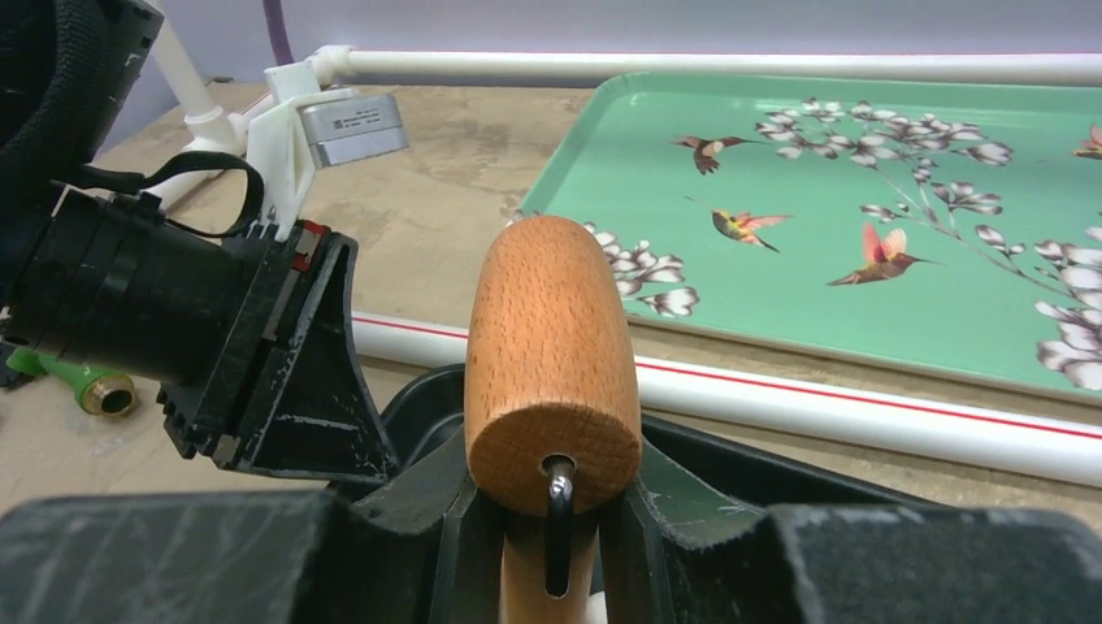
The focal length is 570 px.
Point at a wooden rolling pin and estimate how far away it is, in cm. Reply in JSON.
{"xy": [552, 428], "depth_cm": 8.4}
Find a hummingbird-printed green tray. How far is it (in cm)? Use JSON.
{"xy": [847, 220], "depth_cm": 37.2}
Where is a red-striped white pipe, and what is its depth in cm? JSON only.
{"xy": [1031, 445], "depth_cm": 23.2}
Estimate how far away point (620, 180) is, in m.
0.435
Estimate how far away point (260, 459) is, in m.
0.217
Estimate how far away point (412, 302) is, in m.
0.375
